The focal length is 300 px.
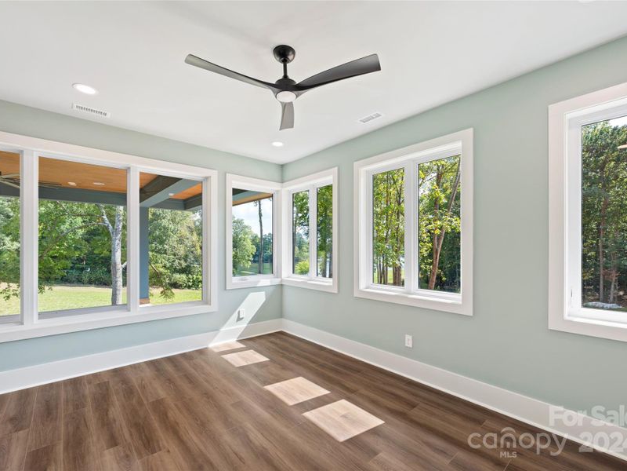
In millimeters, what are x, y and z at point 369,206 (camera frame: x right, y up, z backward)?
(697, 357, -3723)

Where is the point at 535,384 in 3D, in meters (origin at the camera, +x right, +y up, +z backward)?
(1.69, -1.13, -2.28)

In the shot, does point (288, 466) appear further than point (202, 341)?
No

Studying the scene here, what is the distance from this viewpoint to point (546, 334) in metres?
2.25

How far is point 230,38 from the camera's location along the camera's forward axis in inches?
76.9

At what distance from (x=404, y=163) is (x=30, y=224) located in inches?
155

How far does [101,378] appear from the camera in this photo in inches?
120

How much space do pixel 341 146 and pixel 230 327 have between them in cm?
297

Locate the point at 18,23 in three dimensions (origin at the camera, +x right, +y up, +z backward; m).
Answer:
(-1.84, 1.31, -1.82)

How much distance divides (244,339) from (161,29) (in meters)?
3.75

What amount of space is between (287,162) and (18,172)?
323 cm

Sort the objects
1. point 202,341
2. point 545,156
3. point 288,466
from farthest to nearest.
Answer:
point 202,341 > point 545,156 > point 288,466

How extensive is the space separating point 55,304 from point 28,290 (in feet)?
0.99

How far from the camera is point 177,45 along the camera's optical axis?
6.66 feet

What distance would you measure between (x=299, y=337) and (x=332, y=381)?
1.48 meters

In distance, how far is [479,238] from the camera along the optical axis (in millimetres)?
2625

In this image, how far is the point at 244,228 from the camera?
461cm

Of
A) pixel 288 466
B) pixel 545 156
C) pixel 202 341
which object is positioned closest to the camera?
pixel 288 466

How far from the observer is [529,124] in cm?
234

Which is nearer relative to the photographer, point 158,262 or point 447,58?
point 447,58

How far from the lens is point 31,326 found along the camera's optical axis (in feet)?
9.44

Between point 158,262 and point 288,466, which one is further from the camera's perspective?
point 158,262

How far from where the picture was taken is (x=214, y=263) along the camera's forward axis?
13.4 ft
